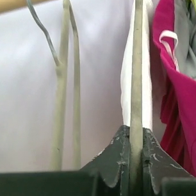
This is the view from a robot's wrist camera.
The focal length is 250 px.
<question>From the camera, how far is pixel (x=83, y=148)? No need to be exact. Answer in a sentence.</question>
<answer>The distance from the camera to pixel (x=83, y=148) is 55 centimetres.</answer>
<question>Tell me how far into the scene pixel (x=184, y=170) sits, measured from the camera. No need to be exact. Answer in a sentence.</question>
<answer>The estimated depth of pixel (x=184, y=170) from the camera is 8 centimetres.</answer>
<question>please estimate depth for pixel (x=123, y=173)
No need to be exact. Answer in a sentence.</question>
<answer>Measured from the camera, pixel (x=123, y=173) is 9 centimetres away.</answer>
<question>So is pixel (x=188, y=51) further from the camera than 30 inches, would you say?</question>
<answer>No</answer>
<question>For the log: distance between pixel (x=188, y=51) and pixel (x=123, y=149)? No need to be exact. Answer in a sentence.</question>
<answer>Pixel (x=188, y=51) and pixel (x=123, y=149) sit about 29 centimetres from each other.</answer>
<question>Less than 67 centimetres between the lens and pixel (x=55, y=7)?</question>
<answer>Yes</answer>
